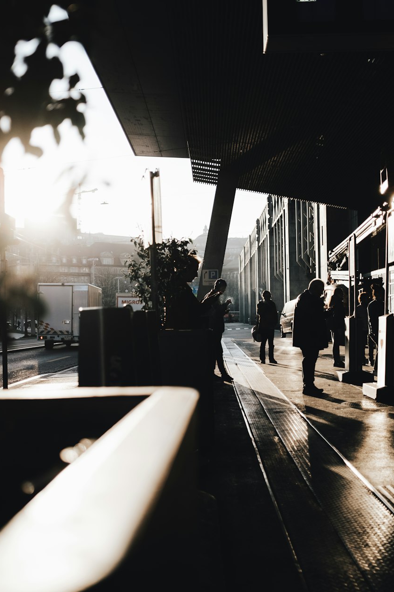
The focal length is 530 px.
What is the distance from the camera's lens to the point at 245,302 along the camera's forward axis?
73251mm

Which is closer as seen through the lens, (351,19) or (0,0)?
(0,0)

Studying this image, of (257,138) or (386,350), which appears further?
(257,138)

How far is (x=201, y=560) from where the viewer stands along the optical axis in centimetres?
249

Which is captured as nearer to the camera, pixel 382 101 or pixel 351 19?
pixel 351 19

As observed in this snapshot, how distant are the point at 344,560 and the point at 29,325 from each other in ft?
6.68

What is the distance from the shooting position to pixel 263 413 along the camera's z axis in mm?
6899

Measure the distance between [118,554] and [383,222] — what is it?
436 inches

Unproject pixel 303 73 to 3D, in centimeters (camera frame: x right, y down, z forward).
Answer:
(232, -484, 1171)

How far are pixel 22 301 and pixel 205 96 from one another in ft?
41.2

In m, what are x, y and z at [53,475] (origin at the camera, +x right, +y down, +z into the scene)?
(-0.46, 0.57, 1.69)

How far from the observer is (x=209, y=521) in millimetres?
3117

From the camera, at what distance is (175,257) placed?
909 cm

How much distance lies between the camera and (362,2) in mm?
5762

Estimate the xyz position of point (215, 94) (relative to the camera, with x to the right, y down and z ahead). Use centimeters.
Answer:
(46, -487, 1302)

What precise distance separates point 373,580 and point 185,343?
2.67m

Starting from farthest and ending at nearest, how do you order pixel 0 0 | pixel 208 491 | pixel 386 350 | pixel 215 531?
1. pixel 386 350
2. pixel 208 491
3. pixel 215 531
4. pixel 0 0

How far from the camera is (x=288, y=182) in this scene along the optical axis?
19.7m

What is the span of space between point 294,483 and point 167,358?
1.56 m

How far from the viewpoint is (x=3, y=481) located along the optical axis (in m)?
1.64

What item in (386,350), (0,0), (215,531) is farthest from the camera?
(386,350)

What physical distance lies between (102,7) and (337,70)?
1049 centimetres

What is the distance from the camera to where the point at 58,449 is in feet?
5.41
